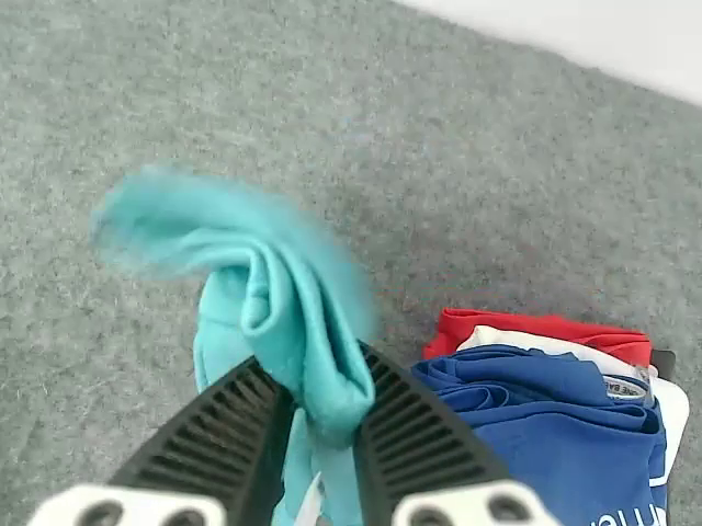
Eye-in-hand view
- How far back from the lens is the surface at 562,147?
- 39.8 cm
- dist the surface at 562,147 to the surface at 683,263?
- 13.1 cm
- Please compare the surface at 638,69 and the surface at 252,364 and say which is nearer to the camera.
- the surface at 252,364
- Looking at this photo, what's the depth of the surface at 683,263?
- 38.8 cm
- The surface at 479,32 — depth?
- 41.3 cm
- How much distance separates the camera from the surface at 595,361?
- 29.7 cm
- How far into the scene is the surface at 283,24, counting from the camera?
- 39.0 cm
